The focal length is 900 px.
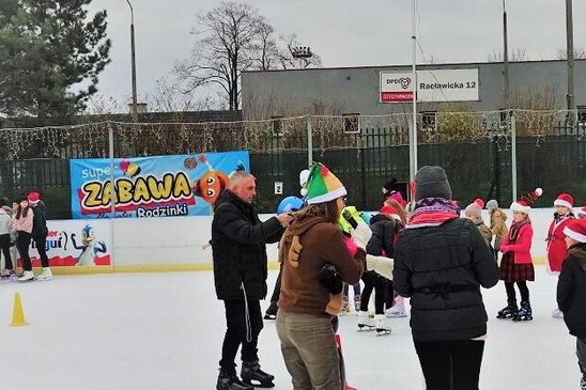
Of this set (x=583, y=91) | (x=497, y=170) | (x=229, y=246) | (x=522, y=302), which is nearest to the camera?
(x=229, y=246)

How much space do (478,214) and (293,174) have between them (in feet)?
28.8

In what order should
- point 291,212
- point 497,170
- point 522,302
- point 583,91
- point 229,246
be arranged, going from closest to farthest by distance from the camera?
point 291,212
point 229,246
point 522,302
point 497,170
point 583,91

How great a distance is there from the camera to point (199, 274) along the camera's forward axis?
18693mm

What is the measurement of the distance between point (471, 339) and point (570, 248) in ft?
6.64

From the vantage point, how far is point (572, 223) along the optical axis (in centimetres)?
616

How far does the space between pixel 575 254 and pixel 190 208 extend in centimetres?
1397

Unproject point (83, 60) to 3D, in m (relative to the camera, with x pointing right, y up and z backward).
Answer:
(-6.42, 4.15, -28.48)

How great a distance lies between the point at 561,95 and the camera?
41654 millimetres

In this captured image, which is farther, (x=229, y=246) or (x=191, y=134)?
(x=191, y=134)

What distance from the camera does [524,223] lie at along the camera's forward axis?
1060cm

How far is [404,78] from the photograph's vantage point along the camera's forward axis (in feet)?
68.9

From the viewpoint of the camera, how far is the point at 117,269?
1937cm

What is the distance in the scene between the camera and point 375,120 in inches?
1410

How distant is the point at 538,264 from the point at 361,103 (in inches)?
1007

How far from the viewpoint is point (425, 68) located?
41.6m

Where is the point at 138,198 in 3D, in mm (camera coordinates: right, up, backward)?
(-3270, -74, -19457)

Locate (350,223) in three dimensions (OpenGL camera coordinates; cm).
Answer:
(72, -36, -1121)

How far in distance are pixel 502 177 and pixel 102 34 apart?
14.9m

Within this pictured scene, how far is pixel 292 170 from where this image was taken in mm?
19771

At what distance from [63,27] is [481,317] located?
2574cm

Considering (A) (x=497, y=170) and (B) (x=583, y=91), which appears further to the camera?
(B) (x=583, y=91)

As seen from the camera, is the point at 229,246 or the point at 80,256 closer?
the point at 229,246
